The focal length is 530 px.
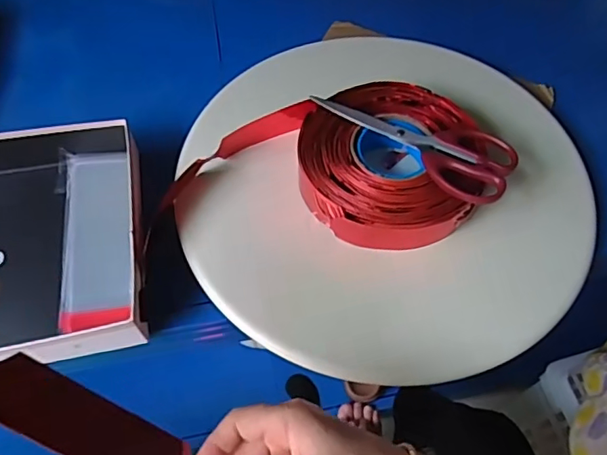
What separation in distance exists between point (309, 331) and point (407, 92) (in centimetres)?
26.2

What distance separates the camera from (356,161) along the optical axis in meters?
0.484

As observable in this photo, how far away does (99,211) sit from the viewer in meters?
0.518

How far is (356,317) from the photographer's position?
0.479 m

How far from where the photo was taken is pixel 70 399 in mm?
291

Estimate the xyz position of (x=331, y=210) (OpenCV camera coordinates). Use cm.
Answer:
(2.5, -1.5, 46.4)

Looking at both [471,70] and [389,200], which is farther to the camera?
[471,70]

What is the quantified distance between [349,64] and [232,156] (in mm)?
205

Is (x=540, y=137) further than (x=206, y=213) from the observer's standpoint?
Yes

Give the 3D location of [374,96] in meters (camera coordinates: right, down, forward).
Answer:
(0.072, -0.134, 0.531)

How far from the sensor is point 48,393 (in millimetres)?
285

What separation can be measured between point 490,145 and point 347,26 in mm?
288

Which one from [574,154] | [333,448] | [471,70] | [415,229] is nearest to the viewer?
[333,448]

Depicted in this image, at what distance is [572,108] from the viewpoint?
2.570 feet

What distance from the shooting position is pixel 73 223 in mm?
512

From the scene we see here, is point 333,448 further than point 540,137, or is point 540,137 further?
point 540,137

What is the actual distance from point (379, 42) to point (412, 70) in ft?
0.178

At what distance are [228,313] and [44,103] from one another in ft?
1.121

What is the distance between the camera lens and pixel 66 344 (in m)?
0.426

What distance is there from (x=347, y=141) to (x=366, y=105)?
0.054 m

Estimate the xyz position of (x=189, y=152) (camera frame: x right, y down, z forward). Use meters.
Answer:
(-0.118, -0.078, 0.555)

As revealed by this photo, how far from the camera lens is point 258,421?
0.326m

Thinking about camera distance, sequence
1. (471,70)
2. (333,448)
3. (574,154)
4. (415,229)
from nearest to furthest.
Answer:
1. (333,448)
2. (415,229)
3. (574,154)
4. (471,70)
